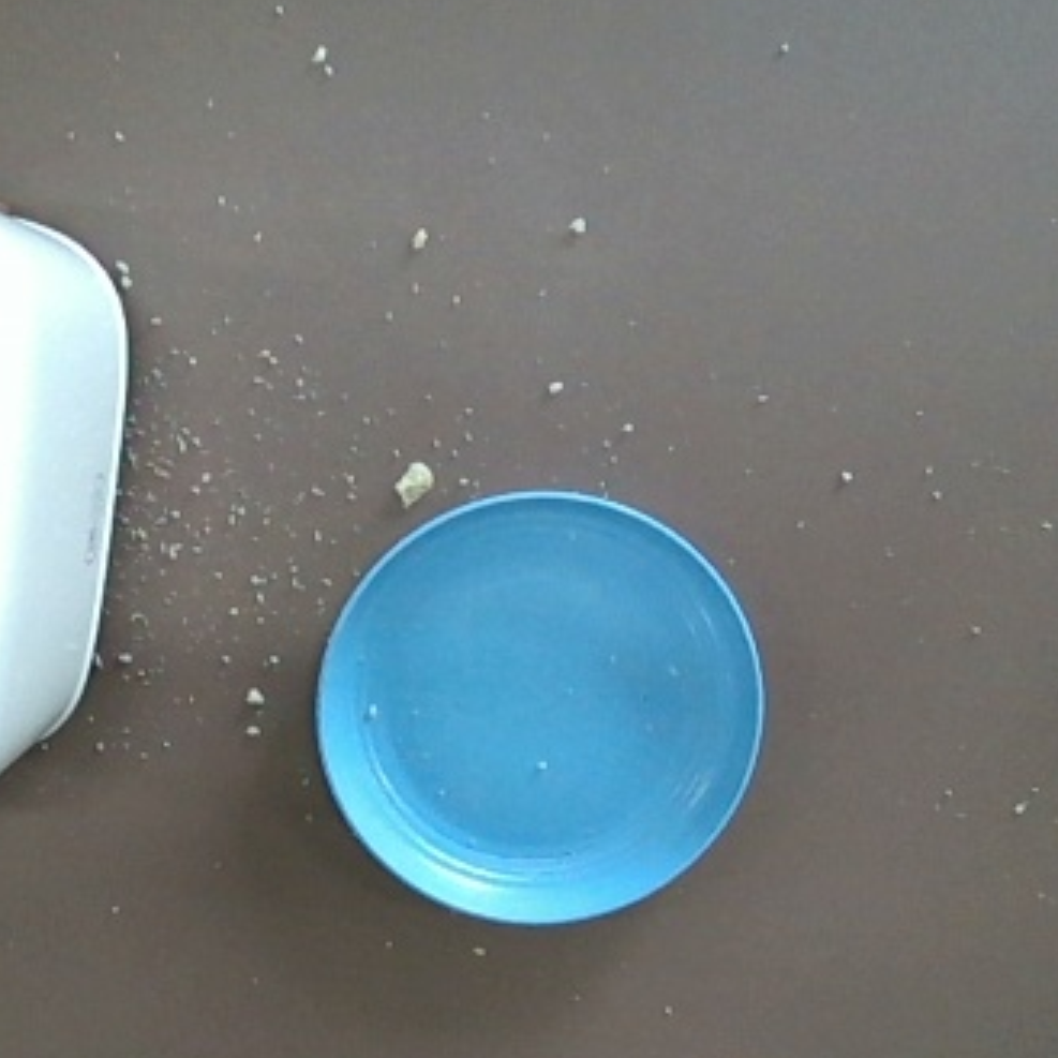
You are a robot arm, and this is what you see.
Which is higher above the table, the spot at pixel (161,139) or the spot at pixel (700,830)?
The spot at pixel (700,830).

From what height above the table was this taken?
55.9cm.

